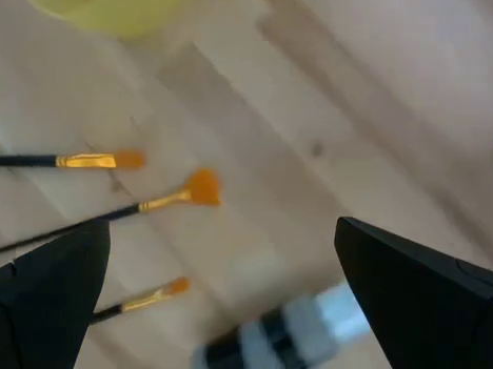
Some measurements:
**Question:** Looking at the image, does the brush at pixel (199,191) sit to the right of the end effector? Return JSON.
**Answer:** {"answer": false}

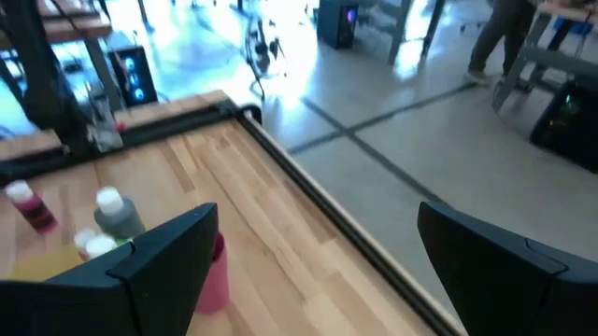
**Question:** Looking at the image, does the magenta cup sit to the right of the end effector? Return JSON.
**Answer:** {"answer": false}

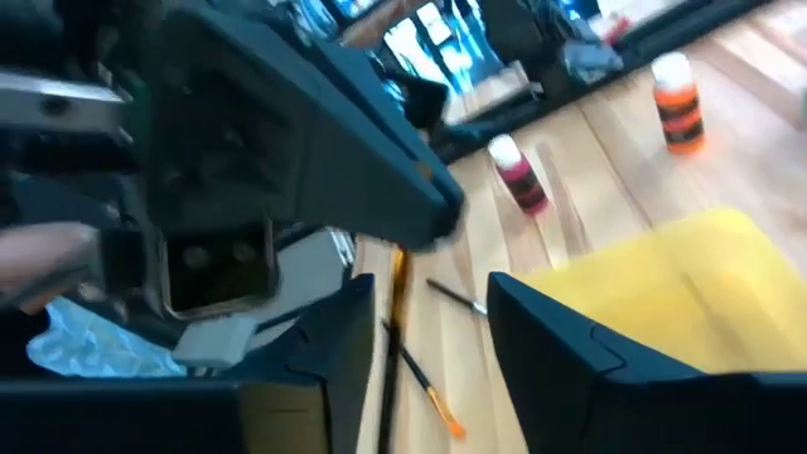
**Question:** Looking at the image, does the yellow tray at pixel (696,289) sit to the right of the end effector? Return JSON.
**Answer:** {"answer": true}

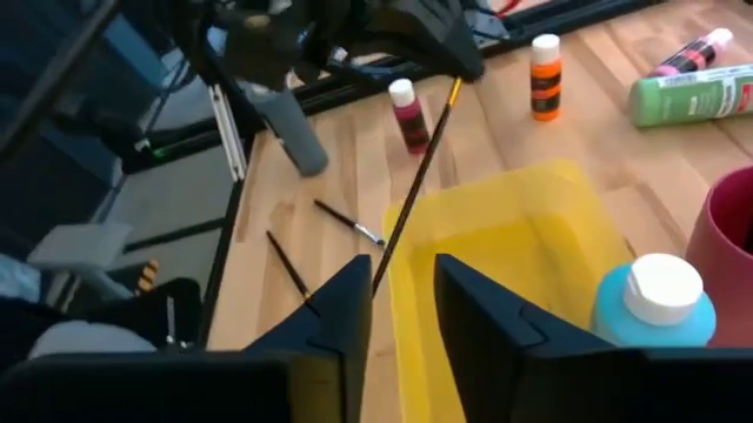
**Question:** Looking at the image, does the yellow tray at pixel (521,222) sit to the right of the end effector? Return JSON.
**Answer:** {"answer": true}

